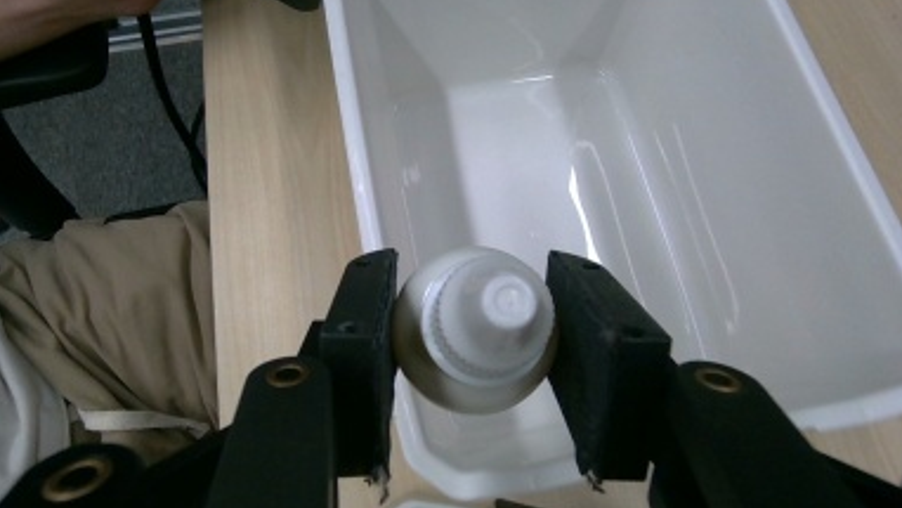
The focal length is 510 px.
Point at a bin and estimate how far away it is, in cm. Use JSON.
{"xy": [579, 121], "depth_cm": 32.8}
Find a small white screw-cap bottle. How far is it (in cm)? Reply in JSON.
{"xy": [478, 327], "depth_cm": 8.2}
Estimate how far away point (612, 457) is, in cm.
7.7
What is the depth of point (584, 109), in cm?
33.0
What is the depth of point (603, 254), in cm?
30.4
